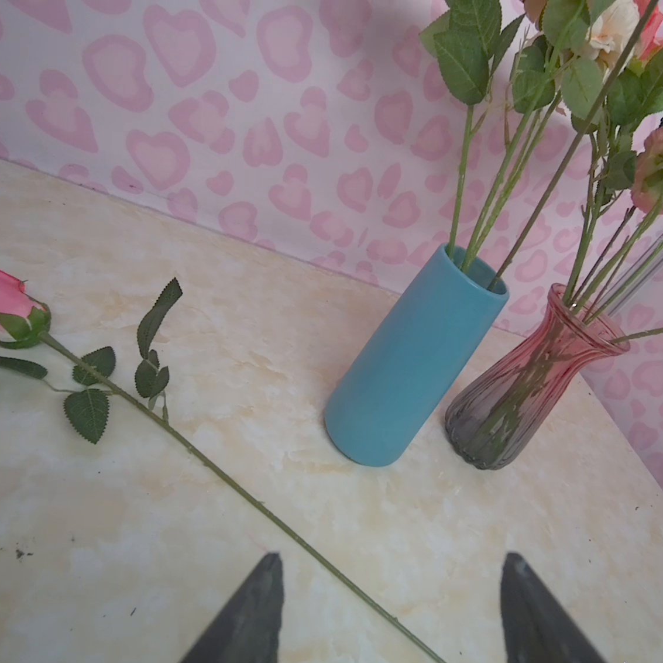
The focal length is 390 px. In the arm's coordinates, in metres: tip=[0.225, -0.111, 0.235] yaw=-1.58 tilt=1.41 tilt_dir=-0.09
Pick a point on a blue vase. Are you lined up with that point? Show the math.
Blue vase: at (413, 359)
Spot straight below the gripper: below the image
Gap right in the image ~ 0.074 m
Gap up in the image ~ 0.220 m
Image right, in the arm's axes = (cos(yaw), sin(yaw)) = (cos(-1.58), sin(-1.58)) = (-0.009, -1.000)
Image up, in the arm's axes = (-sin(yaw), cos(yaw)) = (1.000, -0.009)
Move = gap right * image right + gap up * image up = 0.074 * (-0.009, -1.000) + 0.220 * (1.000, -0.009) = (0.219, -0.076) m
New position = tip + move = (0.225, -0.111) + (0.219, -0.076) = (0.444, -0.187) m
Distance to move = sqrt(0.219**2 + (-0.076)**2) = 0.232 m
Lined up (within 0.02 m)? 0.232 >= 0.02, so no
